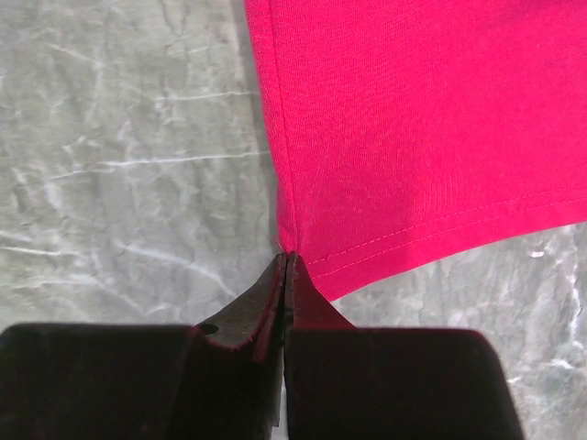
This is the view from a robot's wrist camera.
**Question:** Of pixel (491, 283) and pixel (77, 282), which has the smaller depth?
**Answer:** pixel (77, 282)

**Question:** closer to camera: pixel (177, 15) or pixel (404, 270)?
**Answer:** pixel (177, 15)

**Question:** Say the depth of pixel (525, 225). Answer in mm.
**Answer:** 174 mm

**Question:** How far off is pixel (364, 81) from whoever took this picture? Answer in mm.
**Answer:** 136 mm

